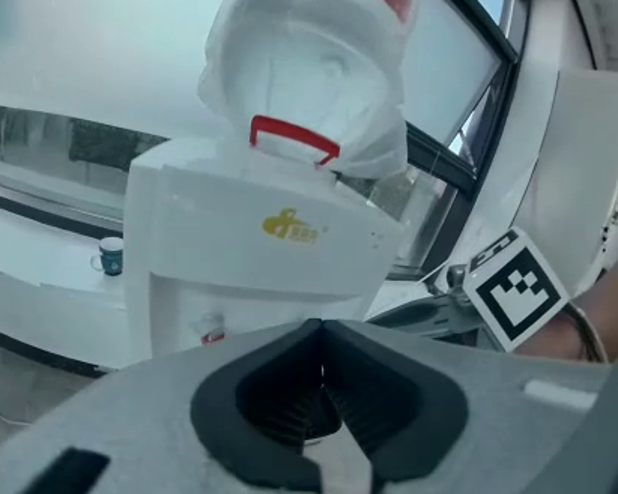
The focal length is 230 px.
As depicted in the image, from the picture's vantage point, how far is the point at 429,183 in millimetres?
1243

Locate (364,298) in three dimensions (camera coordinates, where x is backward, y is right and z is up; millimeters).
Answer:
(-307, 75, -71)

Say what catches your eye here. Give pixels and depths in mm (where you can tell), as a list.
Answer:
- small cup [110, 257]: 523 mm
- white water dispenser [244, 251]

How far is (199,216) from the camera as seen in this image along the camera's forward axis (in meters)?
0.181

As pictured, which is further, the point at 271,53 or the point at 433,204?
the point at 433,204

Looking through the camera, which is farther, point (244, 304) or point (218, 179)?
point (244, 304)

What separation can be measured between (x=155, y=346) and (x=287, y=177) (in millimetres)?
253

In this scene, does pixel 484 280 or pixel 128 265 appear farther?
pixel 128 265

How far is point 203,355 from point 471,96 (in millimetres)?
1580

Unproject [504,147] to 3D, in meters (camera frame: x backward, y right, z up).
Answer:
(-0.927, 1.085, 0.513)

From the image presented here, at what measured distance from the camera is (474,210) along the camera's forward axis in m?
1.096

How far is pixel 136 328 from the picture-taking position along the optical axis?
0.726 ft

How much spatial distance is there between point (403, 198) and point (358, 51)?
1190mm

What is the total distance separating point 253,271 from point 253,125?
0.153 m

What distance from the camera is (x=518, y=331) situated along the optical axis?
12.7cm

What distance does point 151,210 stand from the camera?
0.546 ft

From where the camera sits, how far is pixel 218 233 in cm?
19.3

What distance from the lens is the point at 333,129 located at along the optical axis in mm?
245
